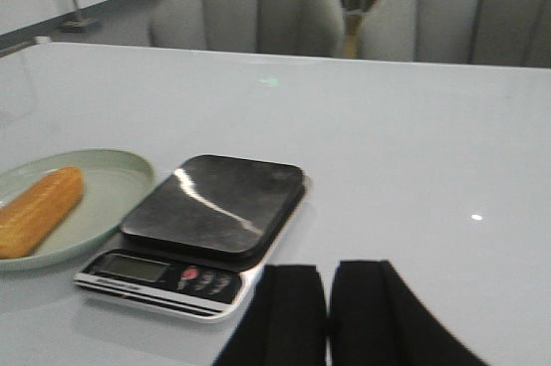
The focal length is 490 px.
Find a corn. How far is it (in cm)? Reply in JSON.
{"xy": [30, 217], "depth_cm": 45.8}
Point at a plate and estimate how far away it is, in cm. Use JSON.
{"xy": [118, 177], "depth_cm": 56.2}
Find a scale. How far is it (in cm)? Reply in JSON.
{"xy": [184, 257], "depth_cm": 41.7}
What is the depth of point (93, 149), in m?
0.58
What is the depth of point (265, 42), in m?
1.27
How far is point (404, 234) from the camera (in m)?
0.47
